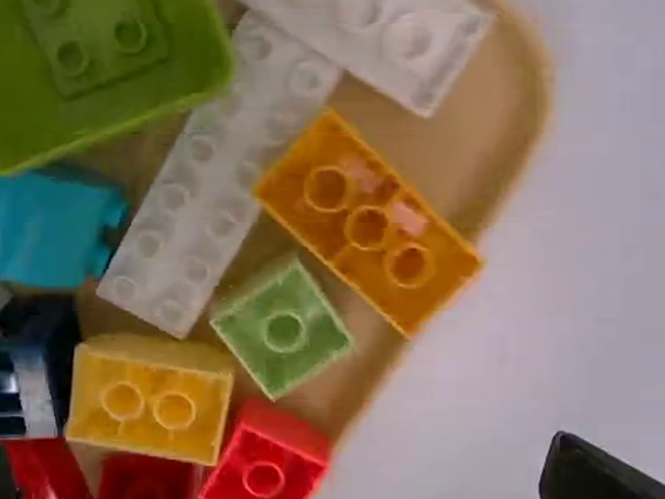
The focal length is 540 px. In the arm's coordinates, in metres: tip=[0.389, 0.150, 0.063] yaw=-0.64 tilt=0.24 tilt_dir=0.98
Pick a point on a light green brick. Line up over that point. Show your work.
Light green brick: at (282, 328)
Spot straight below the gripper: (280, 337)
Error right in the image ~ 0.001 m
Error up in the image ~ 0.002 m
Image right, in the arm's axes = (cos(yaw), sin(yaw)) = (cos(-0.64), sin(-0.64)) = (0.802, -0.597)
Image up, in the arm's axes = (-sin(yaw), cos(yaw)) = (0.597, 0.802)
Move = error right * image right + error up * image up = 0.001 * (0.802, -0.597) + 0.002 * (0.597, 0.802) = (0.002, 0.001) m
Target = tip + move = (0.389, 0.150) + (0.002, 0.001) = (0.391, 0.151) m
Distance to move = sqrt(0.002**2 + 0.001**2) = 0.002 m
Lined up before the move (within 0.02 m)? 0.002 < 0.02, so yes
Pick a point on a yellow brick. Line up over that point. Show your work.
Yellow brick: at (151, 398)
Spot straight below the gripper: (280, 337)
Error right in the image ~ -0.039 m
Error up in the image ~ -0.019 m
Image right, in the arm's axes = (cos(yaw), sin(yaw)) = (cos(-0.64), sin(-0.64)) = (0.802, -0.597)
Image up, in the arm's axes = (-sin(yaw), cos(yaw)) = (0.597, 0.802)
Move = error right * image right + error up * image up = -0.039 * (0.802, -0.597) + (-0.019) * (0.597, 0.802) = (-0.043, 0.008) m
Target = tip + move = (0.389, 0.150) + (-0.043, 0.008) = (0.346, 0.158) m
Distance to move = sqrt((-0.043)**2 + 0.008**2) = 0.044 m
Lined up before the move (within 0.02 m)? 0.044 >= 0.02, so no
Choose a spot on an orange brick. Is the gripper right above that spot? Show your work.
Orange brick: at (369, 226)
Spot straight below the gripper: (280, 337)
Error right in the image ~ 0.026 m
Error up in the image ~ 0.033 m
Image right, in the arm's axes = (cos(yaw), sin(yaw)) = (cos(-0.64), sin(-0.64)) = (0.802, -0.597)
Image up, in the arm's axes = (-sin(yaw), cos(yaw)) = (0.597, 0.802)
Move = error right * image right + error up * image up = 0.026 * (0.802, -0.597) + 0.033 * (0.597, 0.802) = (0.041, 0.011) m
Target = tip + move = (0.389, 0.150) + (0.041, 0.011) = (0.430, 0.161) m
Distance to move = sqrt(0.041**2 + 0.011**2) = 0.042 m
Lined up (within 0.02 m)? 0.042 >= 0.02, so no
